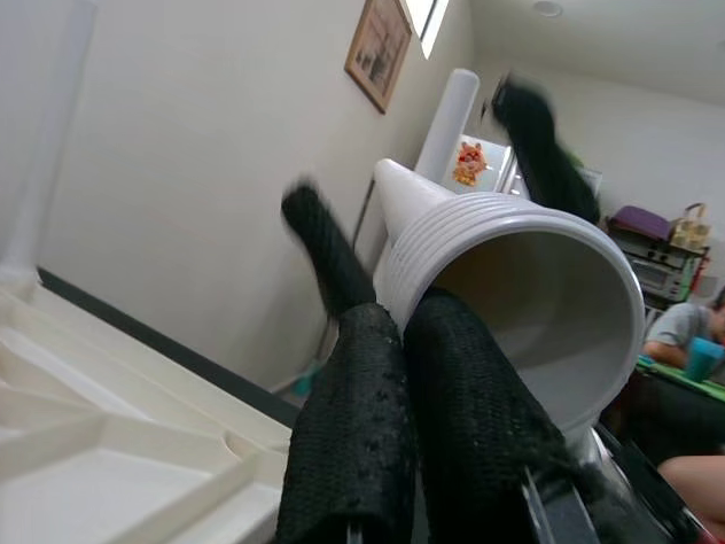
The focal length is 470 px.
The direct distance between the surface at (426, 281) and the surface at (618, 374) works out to 4.5cm.
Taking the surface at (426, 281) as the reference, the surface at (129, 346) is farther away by 41.8cm.
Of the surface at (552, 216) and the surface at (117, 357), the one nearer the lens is the surface at (552, 216).
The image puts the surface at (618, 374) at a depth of 9.2cm.
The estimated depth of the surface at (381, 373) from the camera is 6.4cm.
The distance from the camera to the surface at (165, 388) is 44.7cm.
